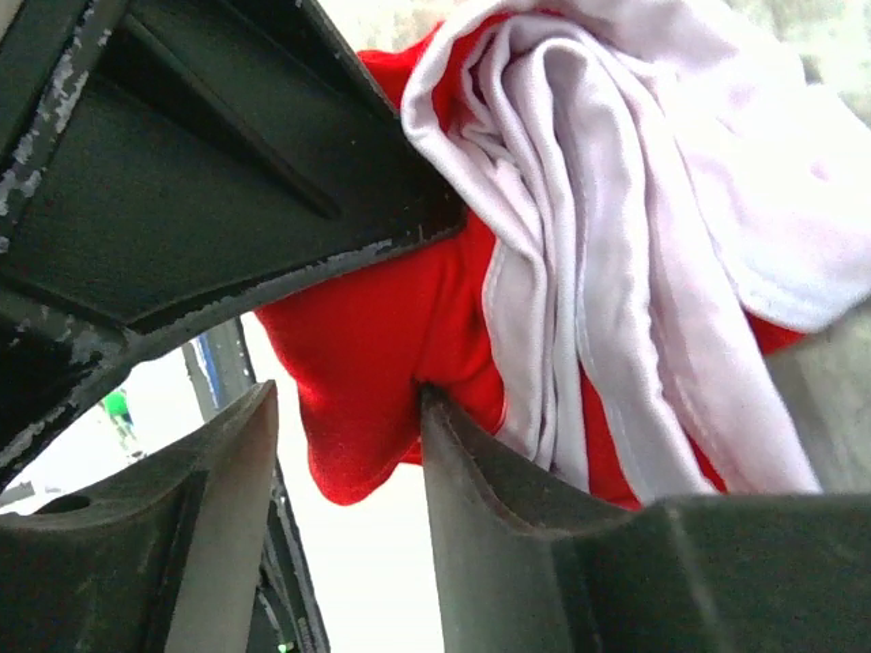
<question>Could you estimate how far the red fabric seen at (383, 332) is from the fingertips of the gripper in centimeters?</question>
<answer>3.5 cm from the fingertips.</answer>
